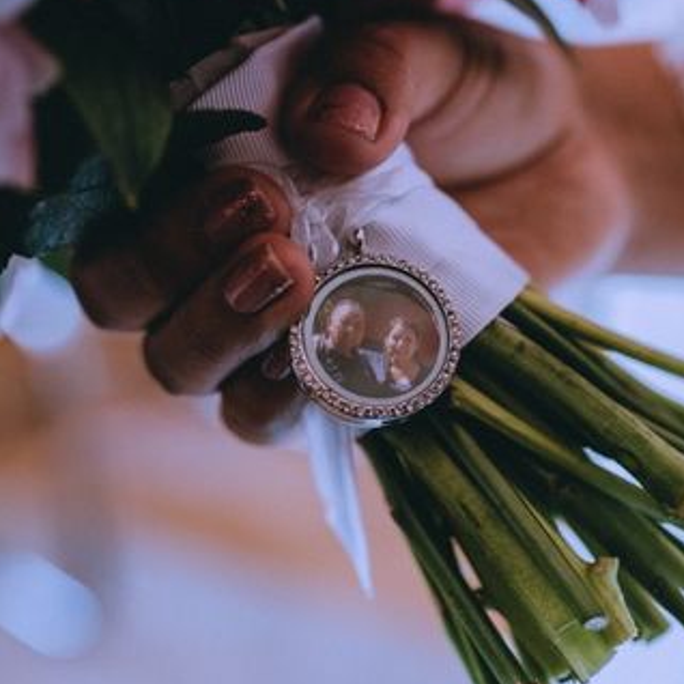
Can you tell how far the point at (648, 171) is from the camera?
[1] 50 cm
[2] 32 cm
[1]
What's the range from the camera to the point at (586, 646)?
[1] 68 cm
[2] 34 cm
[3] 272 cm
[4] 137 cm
[2]
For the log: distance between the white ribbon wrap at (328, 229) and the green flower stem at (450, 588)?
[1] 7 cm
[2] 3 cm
[1]
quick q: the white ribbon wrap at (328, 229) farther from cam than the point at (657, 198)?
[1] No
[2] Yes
[1]
